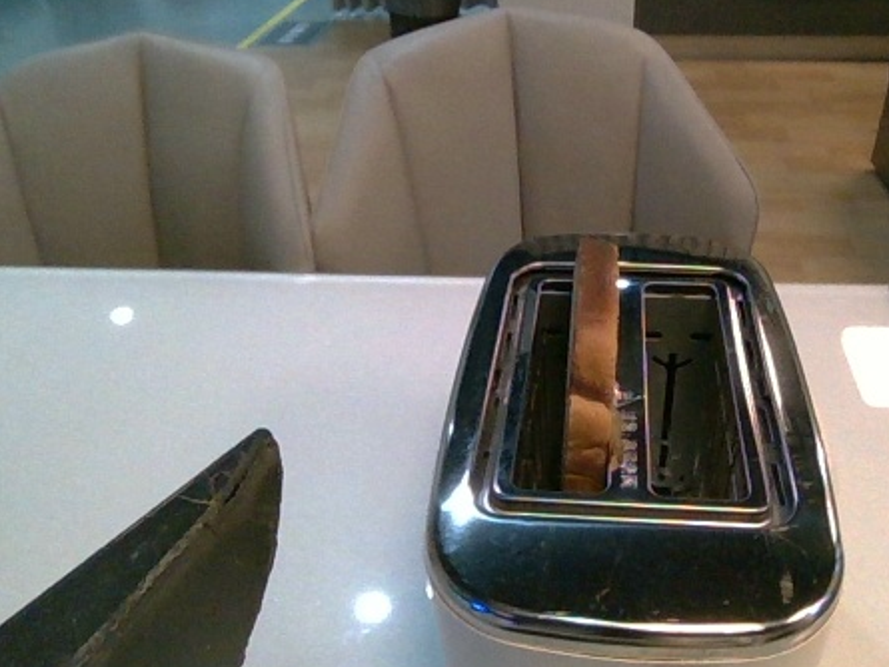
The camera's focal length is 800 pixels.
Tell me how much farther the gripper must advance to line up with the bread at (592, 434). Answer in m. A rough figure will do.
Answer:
0.17 metres.
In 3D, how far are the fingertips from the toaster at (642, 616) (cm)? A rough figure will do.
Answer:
18 centimetres.
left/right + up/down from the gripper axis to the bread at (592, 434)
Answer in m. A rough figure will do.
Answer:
Right: 0.01 metres, then down: 0.14 metres.
